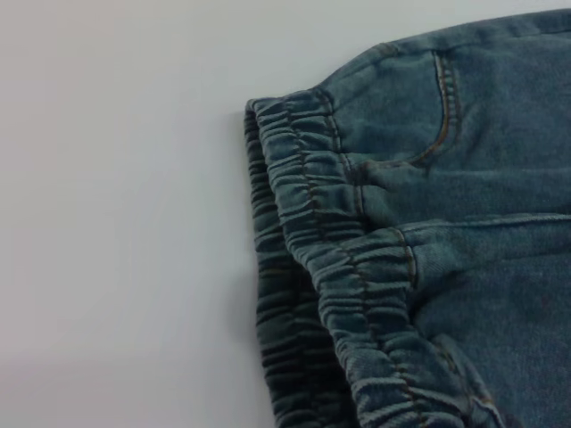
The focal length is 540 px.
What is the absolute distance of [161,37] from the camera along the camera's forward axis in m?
0.39

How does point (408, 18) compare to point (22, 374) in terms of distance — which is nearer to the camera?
point (22, 374)

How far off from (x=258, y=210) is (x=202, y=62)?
0.426ft

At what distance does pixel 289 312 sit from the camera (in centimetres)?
28.3

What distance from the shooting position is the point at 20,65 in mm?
382

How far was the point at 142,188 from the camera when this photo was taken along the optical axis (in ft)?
1.07

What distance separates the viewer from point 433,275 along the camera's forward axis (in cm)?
26.8

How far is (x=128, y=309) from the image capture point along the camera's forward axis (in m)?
0.29

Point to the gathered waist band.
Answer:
(348, 267)

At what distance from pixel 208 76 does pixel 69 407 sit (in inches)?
8.82

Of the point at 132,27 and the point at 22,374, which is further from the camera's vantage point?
the point at 132,27

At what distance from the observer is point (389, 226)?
294 mm

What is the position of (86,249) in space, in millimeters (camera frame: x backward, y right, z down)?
(-307, -109, 18)

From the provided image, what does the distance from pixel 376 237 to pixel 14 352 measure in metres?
0.19

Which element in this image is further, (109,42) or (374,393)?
(109,42)

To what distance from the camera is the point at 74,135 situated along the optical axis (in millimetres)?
348

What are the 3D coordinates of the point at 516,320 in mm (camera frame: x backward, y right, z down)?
(-274, 118, 52)

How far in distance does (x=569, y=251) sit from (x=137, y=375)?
231 millimetres
